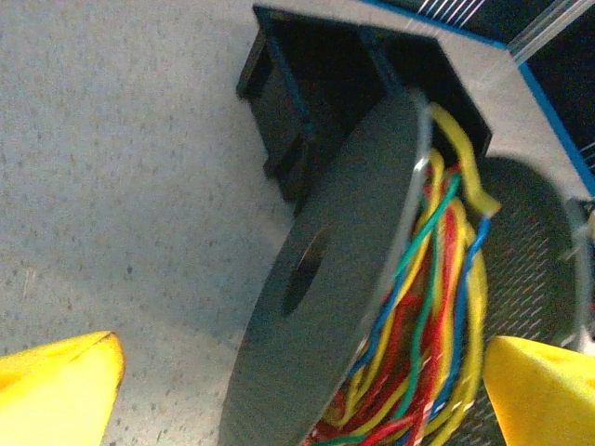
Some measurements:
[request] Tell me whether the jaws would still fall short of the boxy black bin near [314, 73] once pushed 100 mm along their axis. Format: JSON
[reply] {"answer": true}
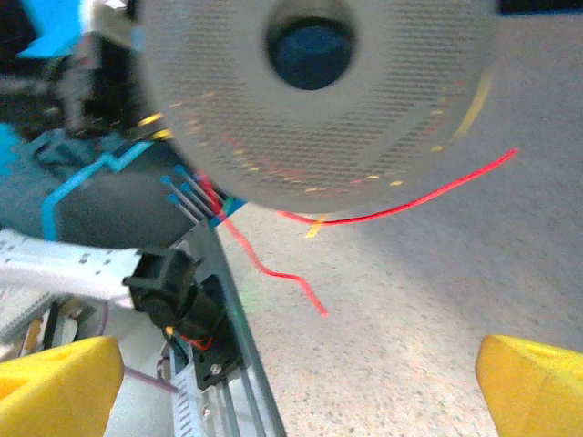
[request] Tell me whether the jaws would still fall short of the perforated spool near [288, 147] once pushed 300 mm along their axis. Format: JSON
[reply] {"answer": false}
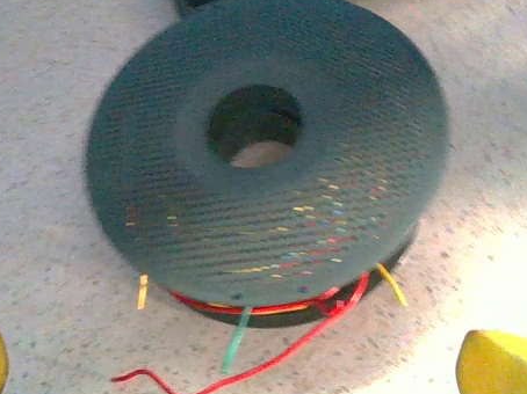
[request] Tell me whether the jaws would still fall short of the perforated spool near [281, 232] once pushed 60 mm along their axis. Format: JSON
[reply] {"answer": true}
